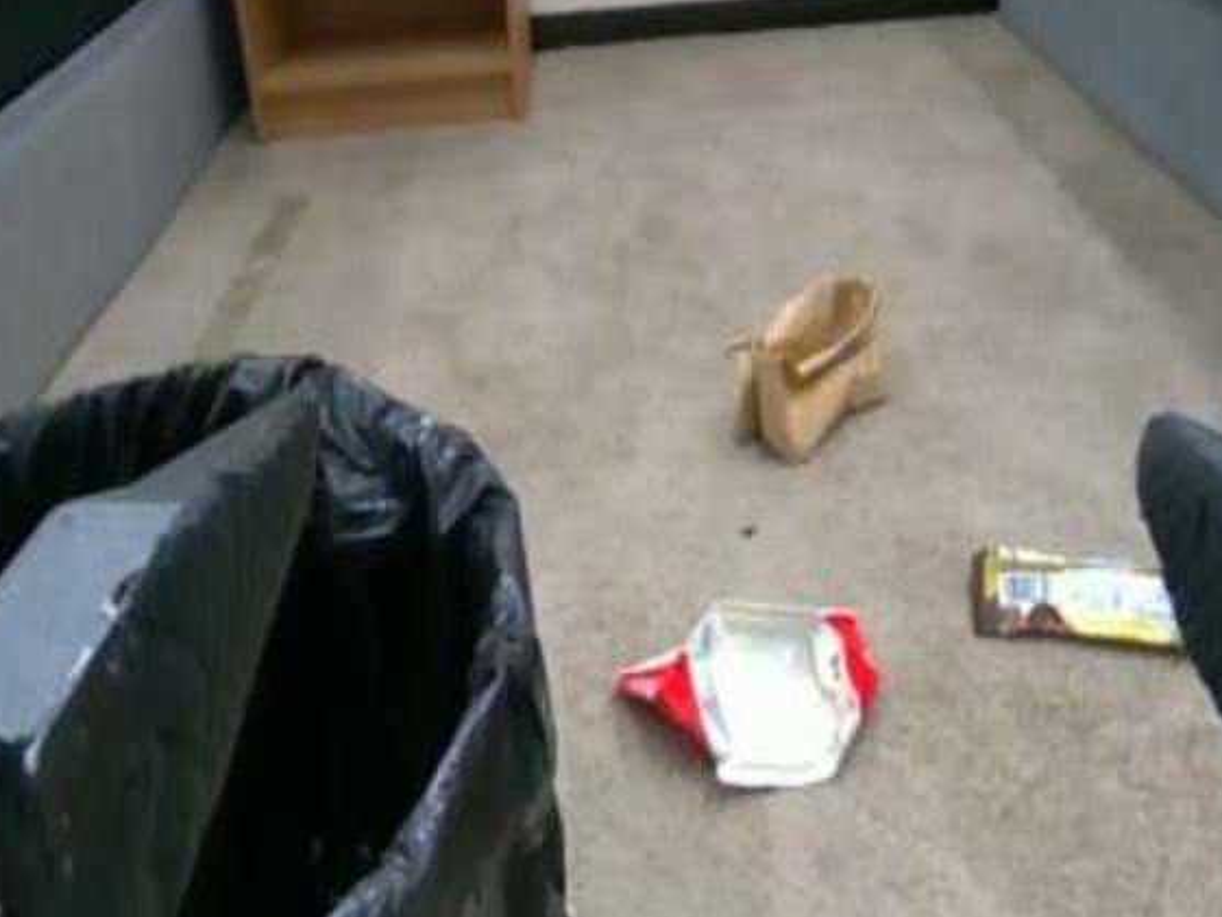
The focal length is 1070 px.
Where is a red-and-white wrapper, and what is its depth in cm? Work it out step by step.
Pixel: (774, 682)
Opposite edges: (617, 686), (873, 703)
Apparent size = √((873 - 617)² + (703 - 686)²) = 257 px
Real size ≈ 15.7 cm
Depth = focal length · real size / apparent size = 1070 · 15.7 / 257 = 65.4 cm
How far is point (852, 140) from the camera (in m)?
1.435
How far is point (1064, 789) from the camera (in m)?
0.609
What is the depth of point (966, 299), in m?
1.067
